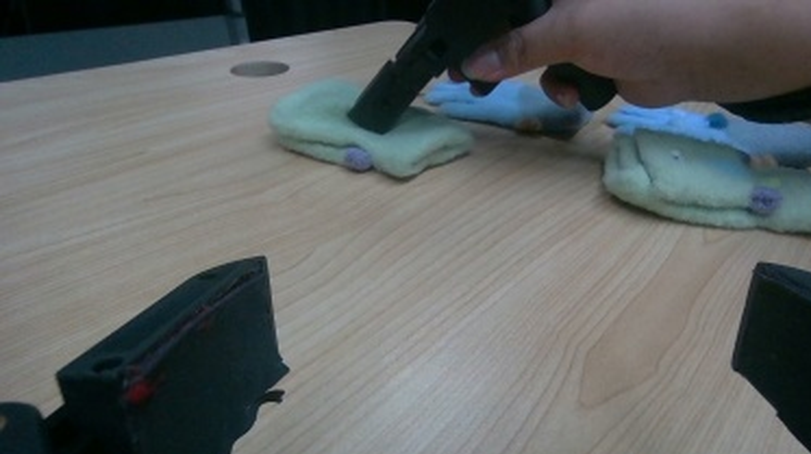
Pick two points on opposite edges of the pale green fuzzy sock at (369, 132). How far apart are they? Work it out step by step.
Physical size ≈ 11.3 cm
Opposite edges: (276, 102), (452, 160)
Size in the image = √((452 − 276)² + (160 − 102)²) = 185 px
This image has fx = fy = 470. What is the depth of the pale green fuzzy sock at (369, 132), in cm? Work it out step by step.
Depth = focal length × physical size / size in the image = 470 × 11.3 / 185 = 28.7 cm
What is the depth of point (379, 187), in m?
0.26
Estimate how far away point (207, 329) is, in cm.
6.8
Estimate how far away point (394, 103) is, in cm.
26.6
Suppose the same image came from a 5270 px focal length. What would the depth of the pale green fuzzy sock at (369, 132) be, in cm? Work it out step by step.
Depth = focal length × physical size / size in the image = 5270 × 11.3 / 185 = 321.9 cm
